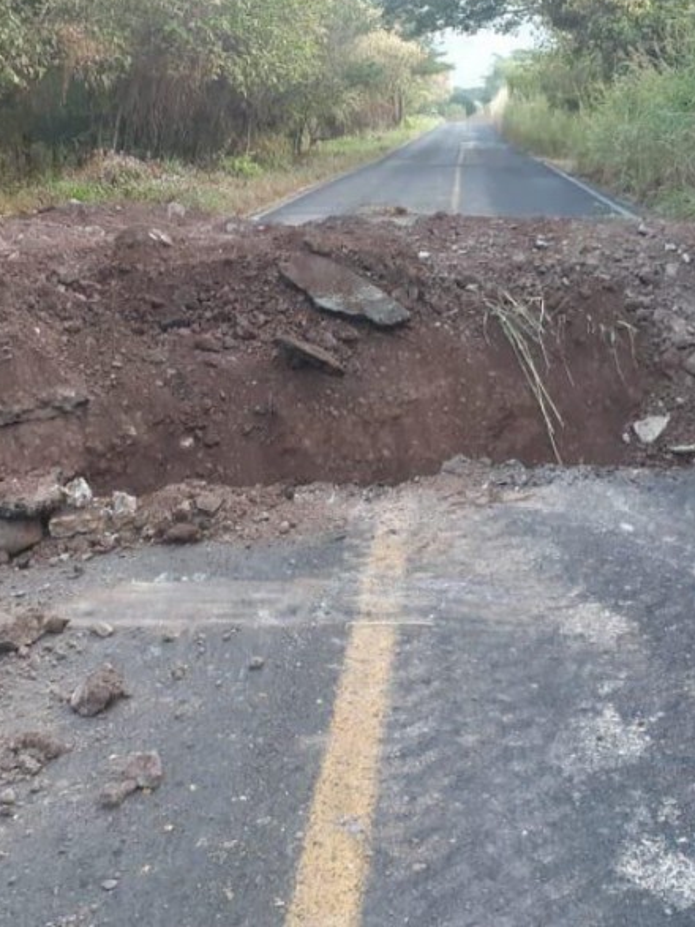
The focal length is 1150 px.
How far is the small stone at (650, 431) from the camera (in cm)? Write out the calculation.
Edges: (631, 425), (668, 425)
Real span ≈ 17.7 cm
Span in pixels = 668 - 631 = 37 px
Depth = focal length · real span / span in pixels = 1150 · 17.7 / 37 = 550.1 cm
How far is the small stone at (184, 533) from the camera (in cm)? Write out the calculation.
Edges: (161, 536), (202, 533)
Real span ≈ 15.5 cm
Span in pixels = √((202 - 161)² + (536 - 533)²) = 41 px
Depth = focal length · real span / span in pixels = 1150 · 15.5 / 41 = 434.8 cm
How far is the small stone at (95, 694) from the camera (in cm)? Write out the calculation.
Edges: (71, 710), (122, 676)
Real span ≈ 16.6 cm
Span in pixels = √((122 - 71)² + (710 - 676)²) = 61 px
Depth = focal length · real span / span in pixels = 1150 · 16.6 / 61 = 313.0 cm
